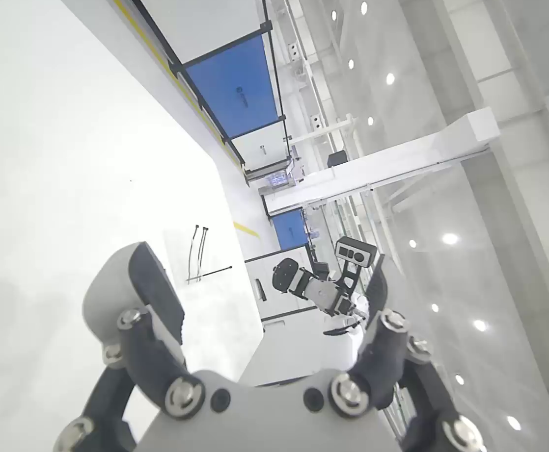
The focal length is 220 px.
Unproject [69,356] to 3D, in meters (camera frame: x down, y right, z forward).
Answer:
(0.104, -0.164, 0.163)

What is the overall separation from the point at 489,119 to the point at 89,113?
310.7cm

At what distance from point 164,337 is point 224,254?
1.625ft

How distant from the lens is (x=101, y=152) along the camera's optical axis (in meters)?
0.254

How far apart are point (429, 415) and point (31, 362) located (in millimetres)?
229

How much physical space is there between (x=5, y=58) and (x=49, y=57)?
0.174 ft

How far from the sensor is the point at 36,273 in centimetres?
15.7

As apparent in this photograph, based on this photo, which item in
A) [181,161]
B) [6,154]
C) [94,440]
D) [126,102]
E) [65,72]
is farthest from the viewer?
[181,161]

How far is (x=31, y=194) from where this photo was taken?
0.553 feet

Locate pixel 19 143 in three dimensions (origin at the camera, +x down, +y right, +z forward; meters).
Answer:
(-0.067, -0.207, 0.170)

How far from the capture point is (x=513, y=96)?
2.337 meters

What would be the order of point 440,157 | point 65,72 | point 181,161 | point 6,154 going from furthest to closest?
point 440,157, point 181,161, point 65,72, point 6,154

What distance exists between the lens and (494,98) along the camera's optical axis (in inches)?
92.93

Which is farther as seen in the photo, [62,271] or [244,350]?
[244,350]

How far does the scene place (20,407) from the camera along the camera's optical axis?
0.419ft

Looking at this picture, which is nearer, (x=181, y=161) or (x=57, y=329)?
(x=57, y=329)

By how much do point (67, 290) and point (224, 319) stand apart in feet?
1.029

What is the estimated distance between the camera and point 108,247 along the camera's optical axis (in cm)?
22.8

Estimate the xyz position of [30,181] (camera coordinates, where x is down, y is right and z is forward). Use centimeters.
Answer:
(-3.7, -20.0, 17.0)

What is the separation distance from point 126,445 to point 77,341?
169mm

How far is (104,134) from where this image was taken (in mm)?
265

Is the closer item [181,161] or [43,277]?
[43,277]

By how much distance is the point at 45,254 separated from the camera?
167mm
